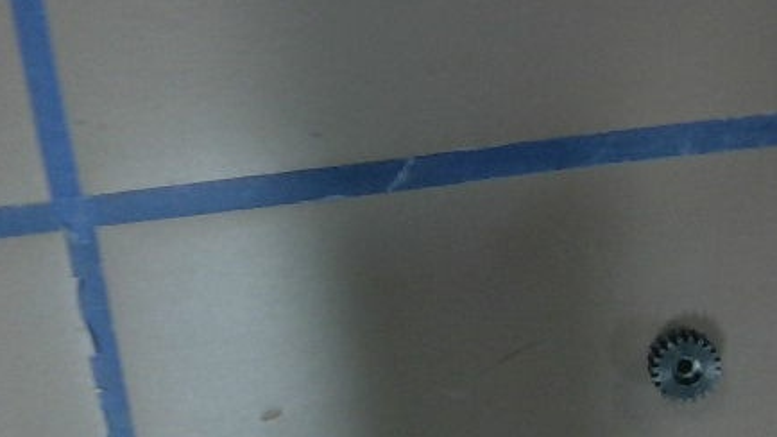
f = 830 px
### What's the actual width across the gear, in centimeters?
Probably around 2.4 cm.

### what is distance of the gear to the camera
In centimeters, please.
26.5 cm from the camera.

